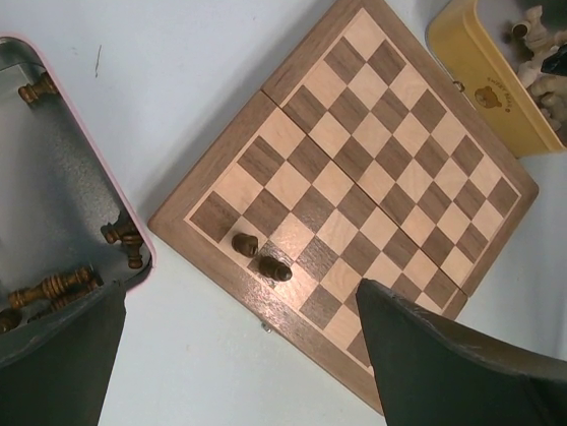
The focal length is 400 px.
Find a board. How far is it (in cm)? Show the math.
Position in the image: (362, 170)
Edges: (262, 319), (453, 85)
Span in the image = √((453 − 262)² + (319 − 85)²) = 302 px
Real span ≈ 28.1 cm
Depth = focal length × real span ÷ span in the image = 400 × 28.1 ÷ 302 = 37.2 cm
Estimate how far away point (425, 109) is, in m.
0.364
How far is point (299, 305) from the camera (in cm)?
33.8
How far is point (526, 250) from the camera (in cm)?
44.0
